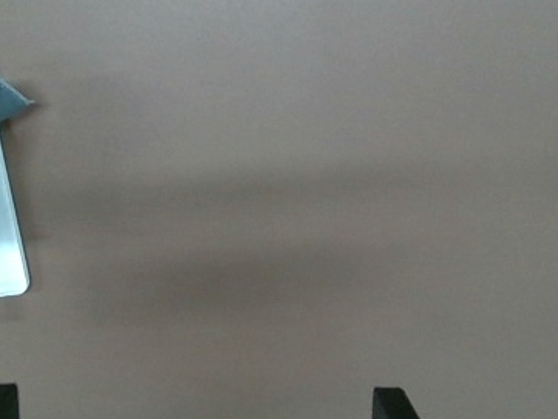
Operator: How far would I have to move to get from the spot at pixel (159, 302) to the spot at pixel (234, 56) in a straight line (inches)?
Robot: About 9.5 in.
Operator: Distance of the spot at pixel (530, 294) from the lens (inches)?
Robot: About 23.2 in.
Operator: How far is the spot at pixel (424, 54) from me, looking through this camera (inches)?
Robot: About 20.6 in.
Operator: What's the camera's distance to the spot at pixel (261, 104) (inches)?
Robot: About 20.8 in.
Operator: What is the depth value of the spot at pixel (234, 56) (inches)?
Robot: About 20.3 in.
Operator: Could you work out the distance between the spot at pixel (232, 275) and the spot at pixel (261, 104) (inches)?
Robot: About 6.4 in.
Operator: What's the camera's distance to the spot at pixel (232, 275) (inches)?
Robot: About 22.4 in.
